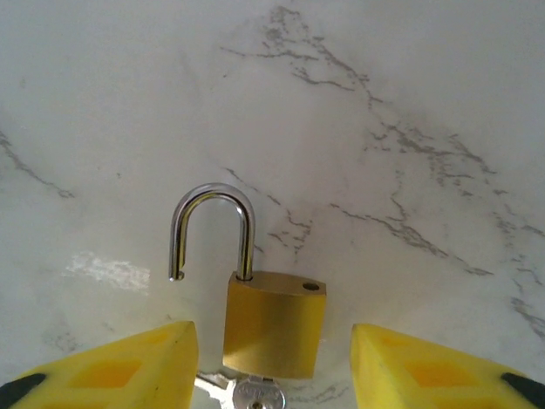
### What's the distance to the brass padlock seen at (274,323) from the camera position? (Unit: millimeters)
82 millimeters.

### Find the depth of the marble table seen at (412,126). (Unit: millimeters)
84 millimeters.

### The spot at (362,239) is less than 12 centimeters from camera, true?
Yes.

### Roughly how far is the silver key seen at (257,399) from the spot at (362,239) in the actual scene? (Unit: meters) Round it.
0.06 meters.

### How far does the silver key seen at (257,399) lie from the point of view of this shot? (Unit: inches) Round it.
4 inches.

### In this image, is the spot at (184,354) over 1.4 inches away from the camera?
Yes.

